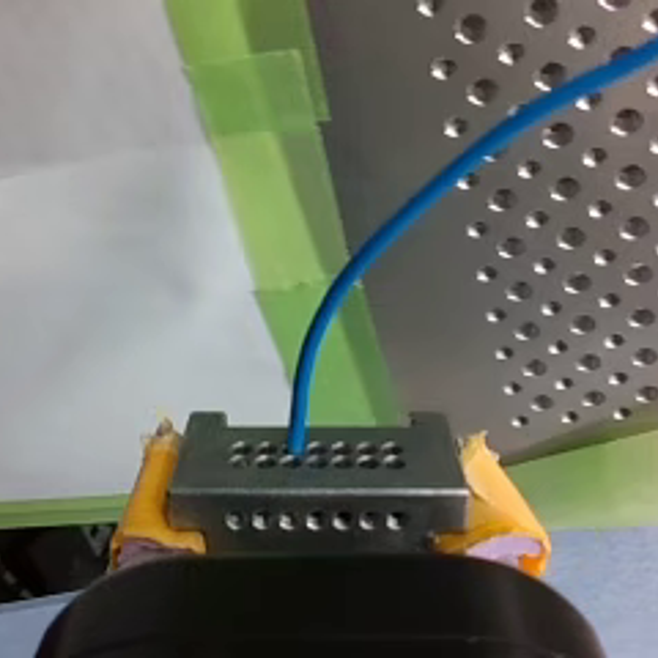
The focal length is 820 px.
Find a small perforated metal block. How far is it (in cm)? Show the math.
Position in the image: (368, 494)
Edges: (174, 483), (464, 483)
Span in pixels = 464 - 174 = 290 px
Physical span ≈ 4.0 cm
Depth = focal length * physical span / span in pixels = 820 * 4.0 / 290 = 11.3 cm
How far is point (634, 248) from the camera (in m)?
0.28
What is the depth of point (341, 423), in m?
0.37
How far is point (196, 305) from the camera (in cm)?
34.2
